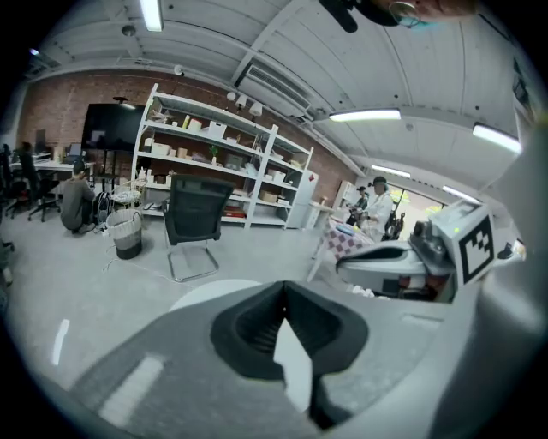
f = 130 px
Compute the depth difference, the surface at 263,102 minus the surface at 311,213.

-142cm

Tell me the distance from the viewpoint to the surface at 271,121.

231cm

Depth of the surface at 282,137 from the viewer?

200cm

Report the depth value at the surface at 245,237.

208cm

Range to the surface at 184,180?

69cm

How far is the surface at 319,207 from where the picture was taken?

350cm

